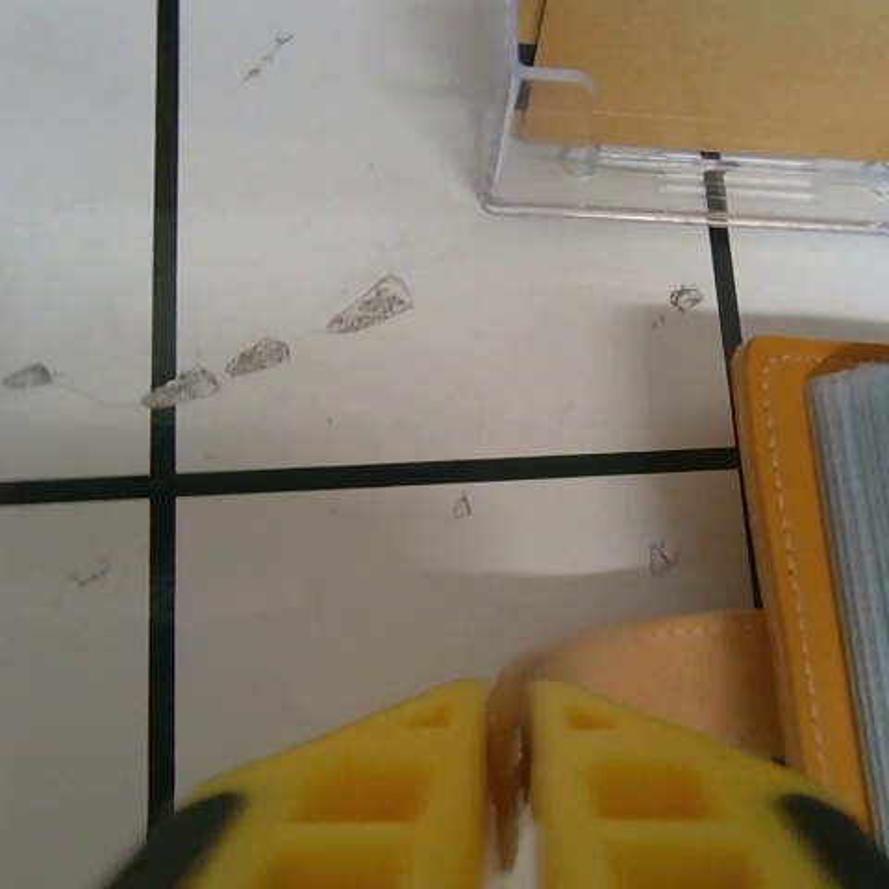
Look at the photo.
Does aligning the hand with the card holder at 773,556 involve moving right? Reply YES or NO. Answer: YES
Work out how far left or right the tray at 652,184 is from the claw. [centimetres] Roughly is fine. Answer in a sentence. Answer: The lateral offset of the tray at 652,184 from the gripper fingertips is 3 centimetres right.
how far in front of the tool tip is the tray at 652,184, along the approach
[centimetres] Roughly is fine. Answer in a sentence. Answer: Projected onto the approach axis, the distance from the fingertips to the tray at 652,184 comes to 8 centimetres.
